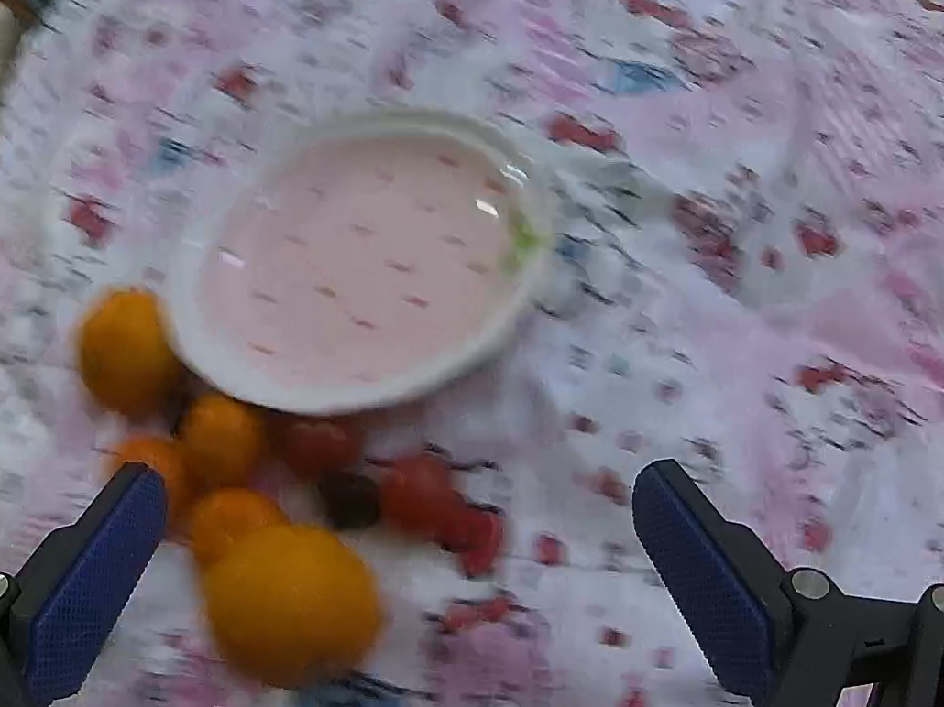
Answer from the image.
Is the dark red tomato @ (x=319, y=447) too wide for a parallel gripper with a 1.4 in stroke?
1: No
2: Yes
=> 1
To be horizontally centred in the wrist-camera photo, does the dark red tomato @ (x=319, y=447) need to move right or left?
1: left
2: right
=> 2
